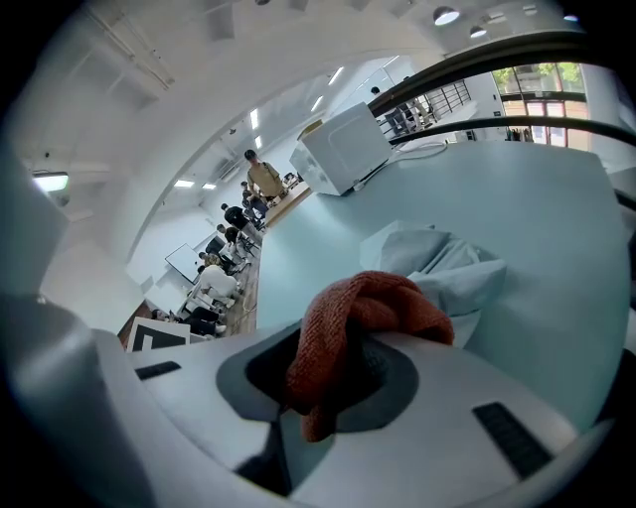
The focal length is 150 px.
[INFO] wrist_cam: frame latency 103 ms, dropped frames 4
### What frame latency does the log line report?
The log line reports a frame latency of 103 ms.

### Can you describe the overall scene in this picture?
A wide, round-edged view shows a pale table with fabric on it and a boxy white appliance at its far side. Behind it is a bright indoor space with white walls and ceiling lights, where several people are standing or gathered around desks. Large windows let in daylight at the upper right.

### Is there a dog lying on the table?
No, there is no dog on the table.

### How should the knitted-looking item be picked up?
Pinch a raised fold gently and lift.

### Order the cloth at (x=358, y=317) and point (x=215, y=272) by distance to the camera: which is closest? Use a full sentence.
Checking the cloth at (x=358, y=317) against point (x=215, y=272), the one with less depth is the cloth at (x=358, y=317).

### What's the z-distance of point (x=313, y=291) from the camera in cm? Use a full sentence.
The camera sees point (x=313, y=291) at a depth of 29 cm.

